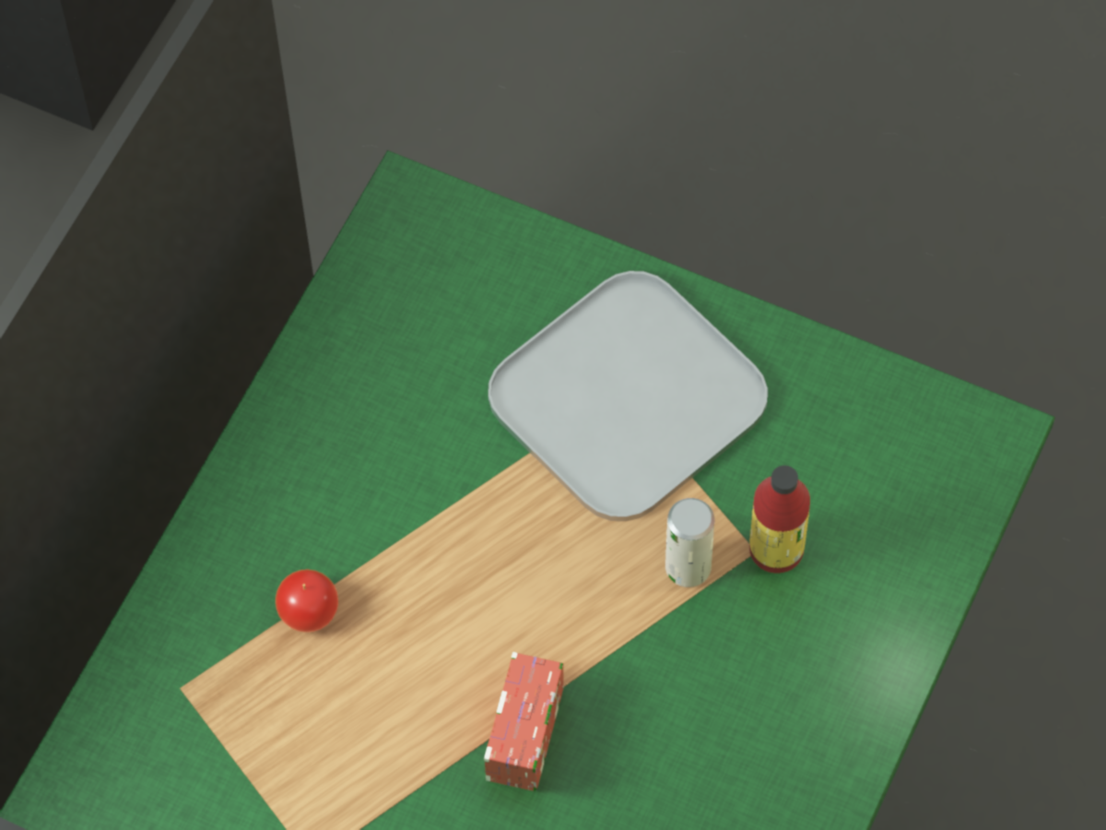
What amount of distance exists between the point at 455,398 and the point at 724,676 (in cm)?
47.7

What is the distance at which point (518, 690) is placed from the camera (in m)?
3.627

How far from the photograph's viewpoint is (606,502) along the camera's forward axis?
380.7 cm

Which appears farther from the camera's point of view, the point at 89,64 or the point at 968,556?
the point at 89,64

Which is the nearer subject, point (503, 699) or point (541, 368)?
point (503, 699)

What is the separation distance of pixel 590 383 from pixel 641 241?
1164 millimetres

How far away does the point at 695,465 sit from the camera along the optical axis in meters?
3.829

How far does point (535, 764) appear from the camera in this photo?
3.585 meters

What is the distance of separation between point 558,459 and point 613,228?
4.092 feet

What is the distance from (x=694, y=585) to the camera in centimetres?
375.0

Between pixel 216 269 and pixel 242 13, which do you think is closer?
pixel 242 13

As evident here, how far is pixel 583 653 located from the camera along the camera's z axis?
12.208ft

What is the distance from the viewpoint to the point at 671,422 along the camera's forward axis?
12.649 feet

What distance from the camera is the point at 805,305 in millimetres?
4962

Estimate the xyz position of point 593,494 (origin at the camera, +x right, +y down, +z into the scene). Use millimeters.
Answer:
(47, 94, 3812)

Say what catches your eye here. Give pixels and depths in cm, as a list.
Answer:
- can [689,542]: 364.8 cm
- bottle [780,521]: 365.0 cm

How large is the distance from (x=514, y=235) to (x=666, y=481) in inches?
15.20

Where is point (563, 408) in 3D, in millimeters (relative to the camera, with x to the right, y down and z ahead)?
(13, -8, 3866)
